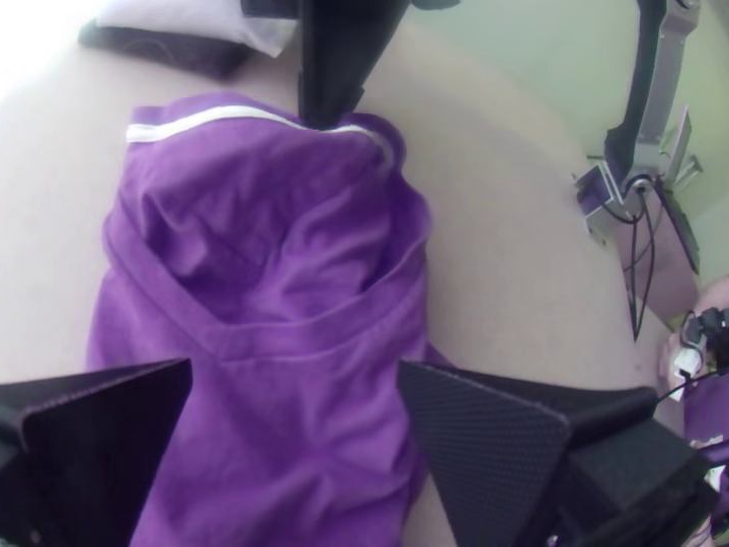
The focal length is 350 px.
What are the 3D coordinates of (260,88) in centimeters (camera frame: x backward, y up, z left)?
(-25.3, 15.6, 8.0)

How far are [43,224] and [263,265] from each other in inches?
5.79

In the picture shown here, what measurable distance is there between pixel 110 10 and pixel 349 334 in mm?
318

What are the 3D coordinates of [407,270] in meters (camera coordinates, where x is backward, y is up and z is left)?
(-0.159, 0.001, -0.020)

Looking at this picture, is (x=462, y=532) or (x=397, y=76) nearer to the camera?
(x=462, y=532)

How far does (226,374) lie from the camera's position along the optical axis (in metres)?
0.13

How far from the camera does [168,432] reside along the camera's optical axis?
0.08 m

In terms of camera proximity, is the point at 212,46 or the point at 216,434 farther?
the point at 212,46

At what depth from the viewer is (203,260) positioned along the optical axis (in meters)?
0.13

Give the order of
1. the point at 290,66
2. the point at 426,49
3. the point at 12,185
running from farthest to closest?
the point at 426,49 → the point at 290,66 → the point at 12,185

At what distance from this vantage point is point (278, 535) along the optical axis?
109 mm

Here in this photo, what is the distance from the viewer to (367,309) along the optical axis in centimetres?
14.8

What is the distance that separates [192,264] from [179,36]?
225 mm

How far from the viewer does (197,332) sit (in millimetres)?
127

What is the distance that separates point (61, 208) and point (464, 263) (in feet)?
0.93

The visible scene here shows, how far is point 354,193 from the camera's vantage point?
0.15 m

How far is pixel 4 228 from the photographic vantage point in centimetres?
12.7

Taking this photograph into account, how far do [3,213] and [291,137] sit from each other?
195 mm

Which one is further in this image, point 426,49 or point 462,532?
point 426,49

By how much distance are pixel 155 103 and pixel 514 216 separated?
33.1 centimetres

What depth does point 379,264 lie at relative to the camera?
0.16 m

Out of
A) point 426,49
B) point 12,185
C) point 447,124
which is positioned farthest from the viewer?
point 426,49

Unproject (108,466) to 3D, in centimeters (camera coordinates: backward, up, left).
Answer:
(-4.9, -4.0, 5.0)
